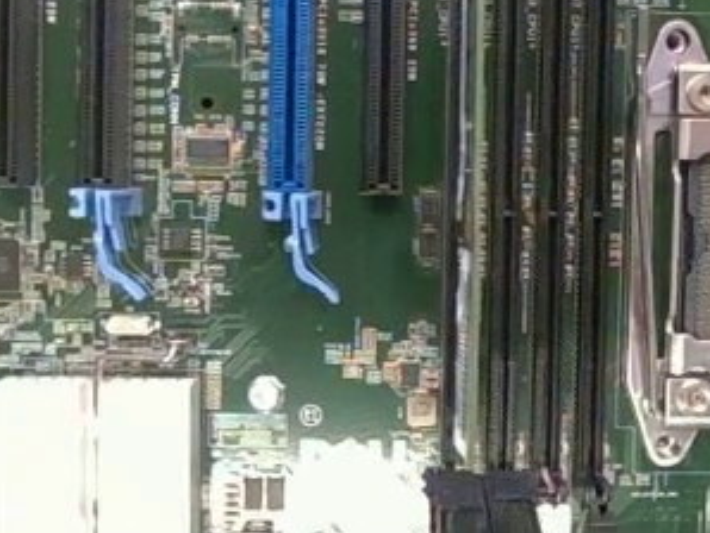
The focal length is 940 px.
1. How far are the point at <434, 270> and the point at <499, 446> from each other?
[A] 0.020 m
[B] 0.004 m
[C] 0.043 m
[D] 0.009 m
C
2. Give me the range from the camera to the point at <499, 446>.
[A] 0.216 m
[B] 0.120 m
[C] 0.067 m
[D] 0.388 m
A
3. how far away is the point at <29, 79> from the camera in this shot
[A] 0.214 m
[B] 0.925 m
[C] 0.445 m
[D] 0.103 m
A
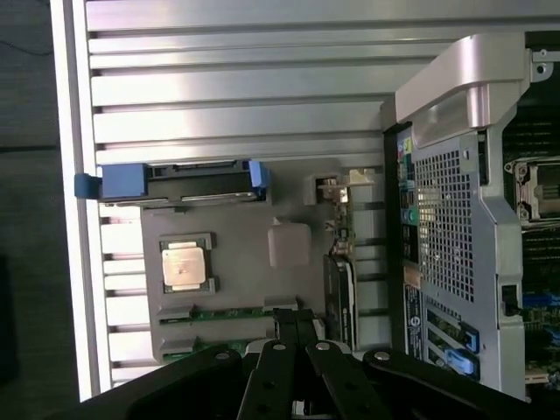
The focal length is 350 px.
4. How far are the point at <457, 124> and the point at <61, 403> from each other?
[A] 1.052 m
[B] 3.238 m
[C] 2.226 m
[D] 1.530 m
D
5. Give me the range from the camera to the point at <457, 124>.
[A] 0.165 m
[B] 0.247 m
B
6. how far away is the point at <339, 129> from the camera in this shot
[A] 2.718 m
[B] 0.731 m
[C] 0.379 m
[D] 1.409 m
C
